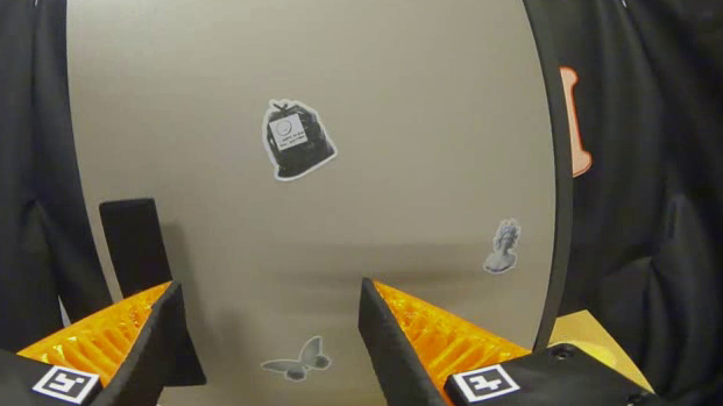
Comparing pixel (105, 377) and pixel (534, 9), the more distant object is pixel (534, 9).
Ranking pixel (425, 321) and pixel (85, 339) by depth, the farther comes out as pixel (425, 321).
The distance between the lens and pixel (134, 369) is 8.6 centimeters.
Pixel (118, 397) is at a depth of 6.9 centimeters.
The actual distance between pixel (534, 9) and pixel (134, 369) is close to 36.3 centimeters.
The actual distance between pixel (85, 339) and pixel (118, 397) is close to 3.5 centimeters.
